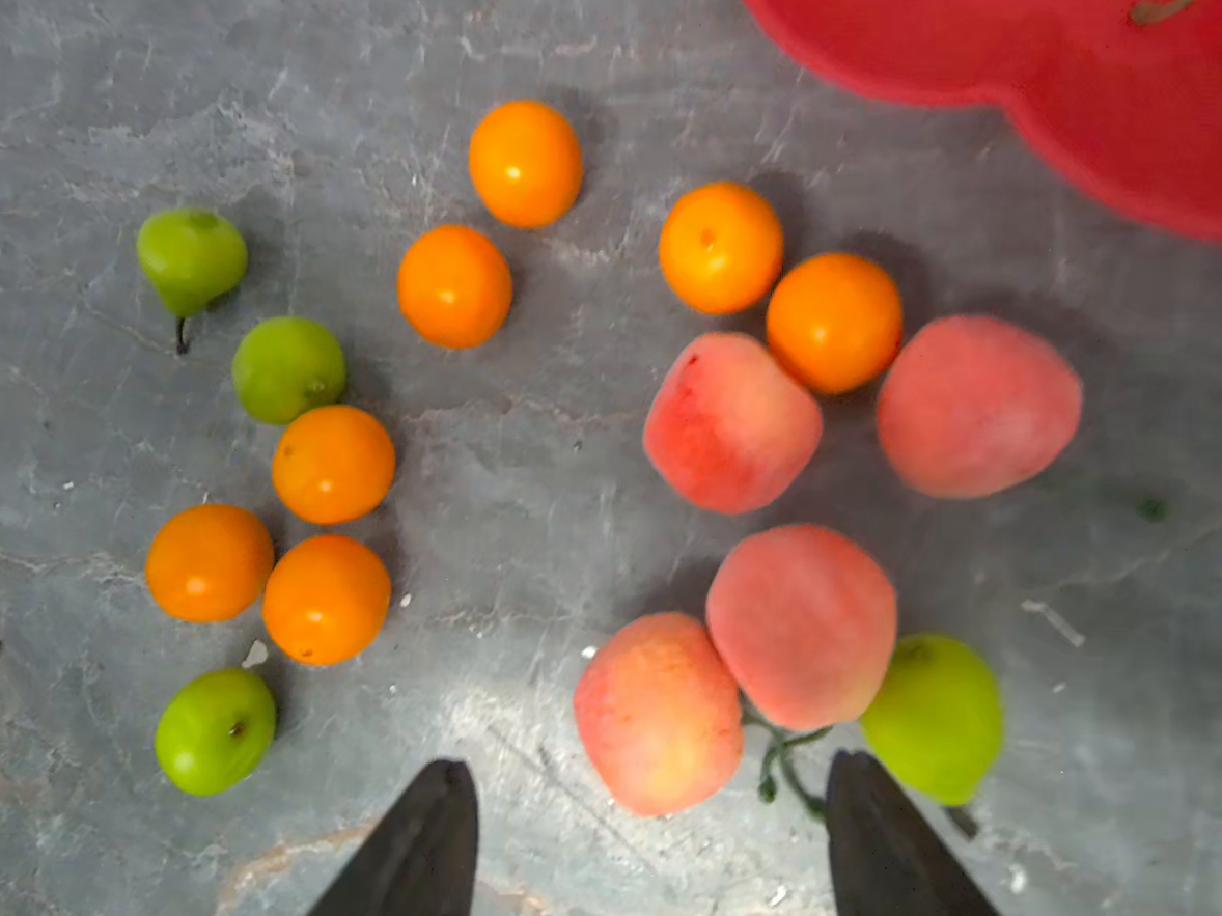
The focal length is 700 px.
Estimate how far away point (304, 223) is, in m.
0.239
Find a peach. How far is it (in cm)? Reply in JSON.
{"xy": [653, 697], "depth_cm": 15.9}
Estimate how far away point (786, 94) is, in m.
0.204
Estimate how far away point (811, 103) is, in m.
0.202
